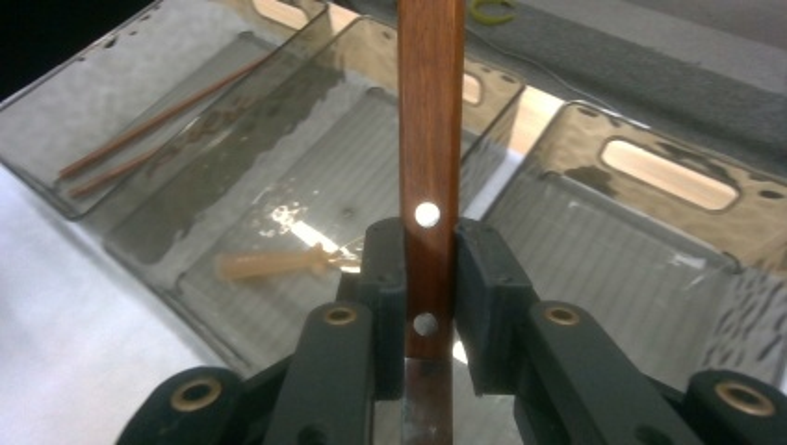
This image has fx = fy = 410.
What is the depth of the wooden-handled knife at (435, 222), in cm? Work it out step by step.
True span ≈ 1.1 cm
Opposite edges: (403, 222), (455, 222)
Span in pixels = 455 − 403 = 52 px
Distance from the camera = focal length × true span / span in pixels = 410 × 1.1 / 52 = 8.7 cm
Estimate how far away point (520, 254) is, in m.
0.30
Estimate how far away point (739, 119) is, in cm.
117.4
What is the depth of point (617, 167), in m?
0.29
